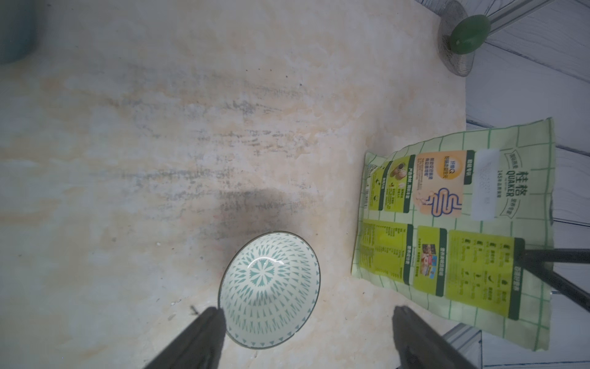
Q1. What forward distance along the tool axis separates the fingertips from the small white patterned ceramic bowl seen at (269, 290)? Roughly is fine. Say it as you would aloud.
A1. Twelve centimetres.

Q2. What's the horizontal offset of the small white patterned ceramic bowl from the tool tip in this view? Roughly is fine. Say it as you would aloud.
A2. Left by four centimetres.

